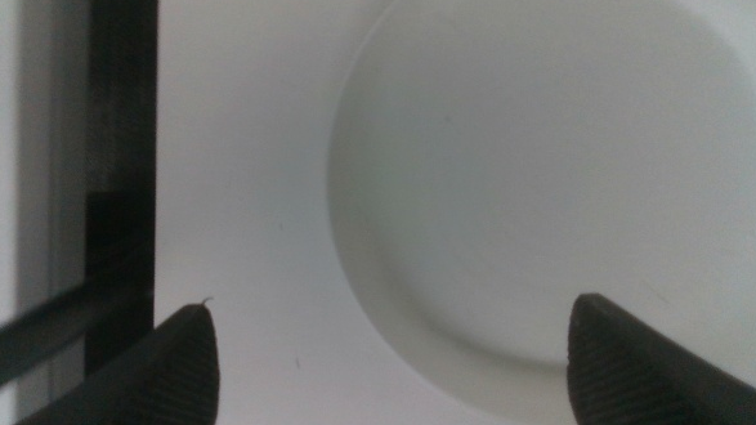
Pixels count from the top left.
Is the white bowl near <564, 183> rightward of where the gripper currently is? yes
How much does the wrist need to advance for the fingertips to be even with the white bowl near <564, 183>? Use a full sentence. Along the gripper's pointing direction, the white bowl near <564, 183> lies ahead of the fingertips by 110 millimeters.
